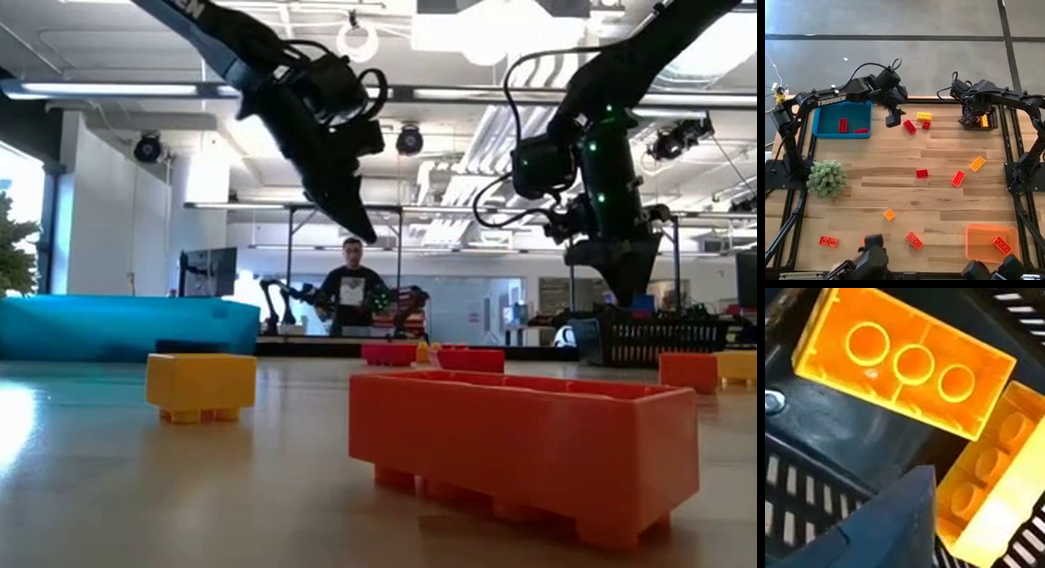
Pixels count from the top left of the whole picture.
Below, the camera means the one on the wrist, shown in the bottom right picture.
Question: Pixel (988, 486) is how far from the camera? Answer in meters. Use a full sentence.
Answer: The estimated depth of pixel (988, 486) from the camera is 0.18 m.

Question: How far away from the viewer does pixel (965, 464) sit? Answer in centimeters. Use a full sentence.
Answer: In camera coordinates, pixel (965, 464) has a depth of 19 cm.

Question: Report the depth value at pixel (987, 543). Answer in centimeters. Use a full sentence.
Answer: Pixel (987, 543) is at a depth of 17 cm.

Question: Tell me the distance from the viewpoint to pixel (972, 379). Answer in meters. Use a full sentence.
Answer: Pixel (972, 379) has a depth from the camera of 0.16 m.

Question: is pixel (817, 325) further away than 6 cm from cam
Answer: yes

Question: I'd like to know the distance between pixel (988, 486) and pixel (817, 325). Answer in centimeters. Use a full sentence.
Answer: The vector from pixel (988, 486) to pixel (817, 325) has a length of 8 cm.

